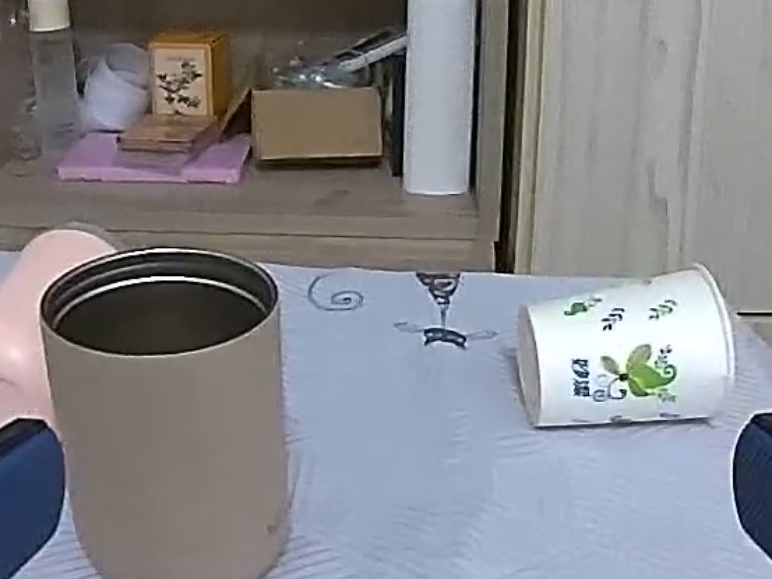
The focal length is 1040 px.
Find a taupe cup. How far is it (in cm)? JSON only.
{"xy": [171, 514], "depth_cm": 31.0}
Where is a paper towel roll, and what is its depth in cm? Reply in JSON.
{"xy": [443, 16], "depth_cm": 87.1}
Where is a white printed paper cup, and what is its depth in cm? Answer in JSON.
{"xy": [613, 349], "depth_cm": 41.6}
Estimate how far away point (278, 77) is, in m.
1.037
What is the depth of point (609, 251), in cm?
80.5
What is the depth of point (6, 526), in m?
0.117
